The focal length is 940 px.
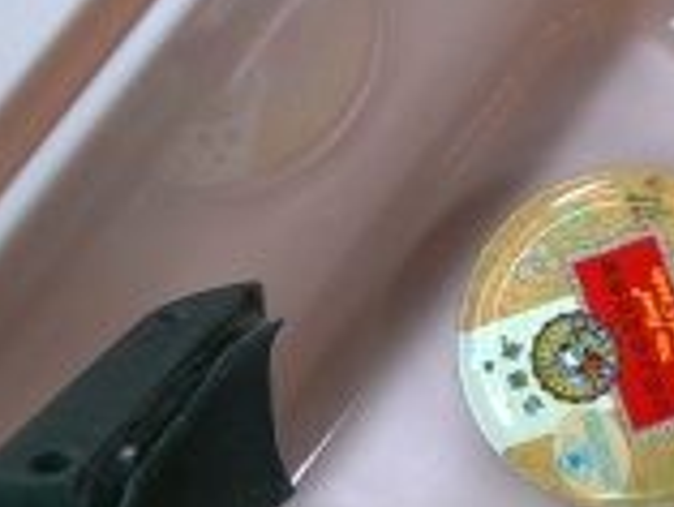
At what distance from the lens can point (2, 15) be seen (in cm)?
25.0

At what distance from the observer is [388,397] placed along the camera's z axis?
0.213 meters

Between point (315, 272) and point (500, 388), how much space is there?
1.86 inches

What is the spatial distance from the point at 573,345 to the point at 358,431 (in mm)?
59

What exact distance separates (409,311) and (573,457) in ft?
0.177

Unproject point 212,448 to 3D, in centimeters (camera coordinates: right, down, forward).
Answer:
(-1.0, 1.7, 8.3)

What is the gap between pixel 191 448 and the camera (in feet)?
0.259

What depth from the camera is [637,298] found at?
177 millimetres

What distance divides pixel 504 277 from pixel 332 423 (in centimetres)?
5.8

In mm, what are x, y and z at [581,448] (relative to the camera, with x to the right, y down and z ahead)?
(48, 39, 177)

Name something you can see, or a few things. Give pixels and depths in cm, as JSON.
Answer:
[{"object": "small round gold tin", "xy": [628, 341], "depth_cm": 17.7}]

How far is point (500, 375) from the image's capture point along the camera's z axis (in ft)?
0.596

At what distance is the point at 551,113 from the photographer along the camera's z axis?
212mm

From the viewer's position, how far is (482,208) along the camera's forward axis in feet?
0.697

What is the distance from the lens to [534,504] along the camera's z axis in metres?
0.204
